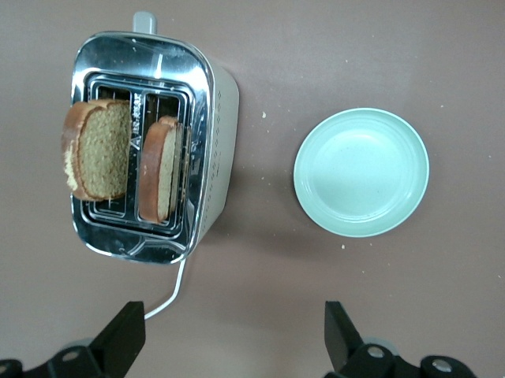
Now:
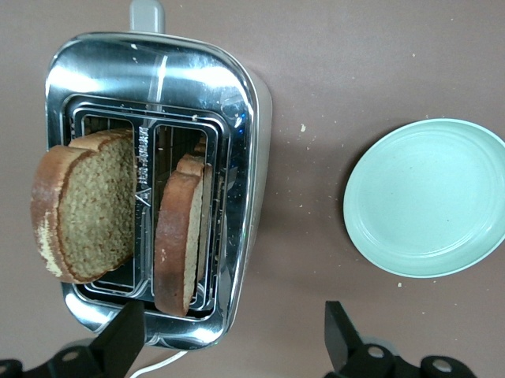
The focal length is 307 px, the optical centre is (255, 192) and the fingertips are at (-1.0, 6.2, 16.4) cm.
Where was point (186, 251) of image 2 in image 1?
[161, 171]
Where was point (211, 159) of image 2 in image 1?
[181, 117]
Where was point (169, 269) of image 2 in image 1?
[148, 180]
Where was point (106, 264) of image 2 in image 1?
[106, 192]
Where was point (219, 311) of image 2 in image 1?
[185, 228]
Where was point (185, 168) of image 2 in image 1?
[164, 121]
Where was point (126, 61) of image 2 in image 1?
[128, 50]
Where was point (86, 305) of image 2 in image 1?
[88, 226]
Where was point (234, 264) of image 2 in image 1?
[197, 194]
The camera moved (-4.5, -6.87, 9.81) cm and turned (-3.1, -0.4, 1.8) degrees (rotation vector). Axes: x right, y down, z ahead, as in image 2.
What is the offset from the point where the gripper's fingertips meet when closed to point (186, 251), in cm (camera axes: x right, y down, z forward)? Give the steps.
Match in image 1: (161, 171)
Lens distortion: small
Without the rotation = (161, 171) rotated by (3.1, 0.4, -1.8) degrees = (162, 157)
Parallax in y = 157 - 251 = -94 px
Pixels from centre = 157 - 192 = -35 px
Depth = (focal length × move down - pixels from centre × move ahead) / parallax = (307 × (-6.87) - (-35) × 9.81) / (-94) = (-2109.09 - (-343.35)) / (-94) = -1765.74 / (-94) = 18.8 cm
Right of the camera = (x - centre x) × depth / focal length = (186 - 255) × 18.8 / 307 = -4.2 cm
Down from the camera = (y - centre y) × depth / focal length = (251 - 192) × 18.8 / 307 = 3.6 cm
Offset = (right, down, depth) - fingertips = (-4.2, 3.6, 18.8) - (-1.0, 6.2, 16.4) = (-3.2, -2.6, 2.4) cm
Is that point where the fingertips would close? no
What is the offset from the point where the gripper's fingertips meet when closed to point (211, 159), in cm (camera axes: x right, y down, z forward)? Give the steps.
Match in image 1: (181, 117)
Lens distortion: small
Without the rotation = (181, 117) rotated by (3.1, 0.4, -1.8) degrees = (180, 102)
Parallax in y = 102 - 159 = -57 px
Pixels from centre = 102 - 192 = -90 px
Depth = (focal length × move down - pixels from centre × move ahead) / parallax = (307 × (-6.87) - (-90) × 9.81) / (-57) = (-2109.09 - (-882.9)) / (-57) = -1226.19 / (-57) = 21.5 cm
Right of the camera = (x - centre x) × depth / focal length = (211 - 255) × 21.5 / 307 = -3.1 cm
Down from the camera = (y - centre y) × depth / focal length = (159 - 192) × 21.5 / 307 = -2.3 cm
Offset = (right, down, depth) - fingertips = (-3.1, -2.3, 21.5) - (-1.0, 6.2, 16.4) = (-2.1, -8.5, 5.1) cm
Is that point where the fingertips would close? no
